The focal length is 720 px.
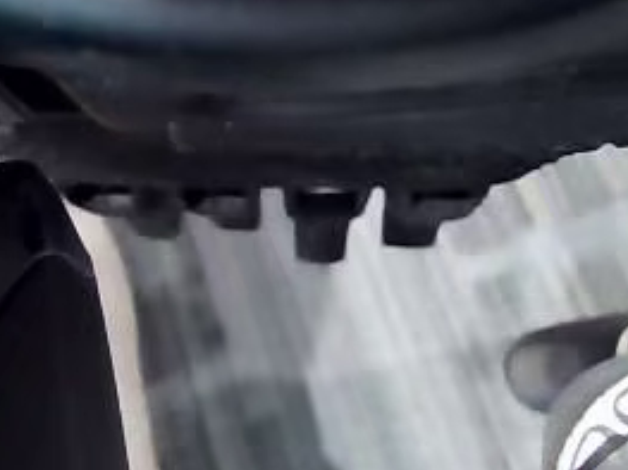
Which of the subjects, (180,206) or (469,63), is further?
(180,206)

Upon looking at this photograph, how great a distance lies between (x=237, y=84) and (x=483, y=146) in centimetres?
3.0

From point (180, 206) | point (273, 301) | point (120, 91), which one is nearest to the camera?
point (120, 91)

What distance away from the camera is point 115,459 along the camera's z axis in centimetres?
7.5

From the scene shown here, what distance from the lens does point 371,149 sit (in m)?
0.078

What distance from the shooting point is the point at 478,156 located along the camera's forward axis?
0.081 meters

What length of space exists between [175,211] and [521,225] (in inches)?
20.82

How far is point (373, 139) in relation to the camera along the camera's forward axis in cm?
7.6

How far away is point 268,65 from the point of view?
0.059 meters

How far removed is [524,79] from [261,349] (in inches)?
21.92

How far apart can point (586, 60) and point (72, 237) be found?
0.049 m

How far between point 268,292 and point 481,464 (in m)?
0.213

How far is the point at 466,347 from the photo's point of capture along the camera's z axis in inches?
23.08

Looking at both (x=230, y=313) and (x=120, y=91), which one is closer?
(x=120, y=91)

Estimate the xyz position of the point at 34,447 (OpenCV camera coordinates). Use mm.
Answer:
(-24, 18, 59)

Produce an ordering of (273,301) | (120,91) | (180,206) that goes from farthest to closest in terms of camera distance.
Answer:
1. (273,301)
2. (180,206)
3. (120,91)

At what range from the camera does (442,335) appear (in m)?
0.589

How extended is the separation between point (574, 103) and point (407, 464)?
0.543m

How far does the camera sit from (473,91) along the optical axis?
0.216 feet

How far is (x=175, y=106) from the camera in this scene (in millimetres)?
64

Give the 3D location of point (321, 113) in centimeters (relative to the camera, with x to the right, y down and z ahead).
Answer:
(0.1, -1.1, 6.8)

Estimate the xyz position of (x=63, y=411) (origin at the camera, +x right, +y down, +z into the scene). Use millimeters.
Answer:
(-23, 17, 64)
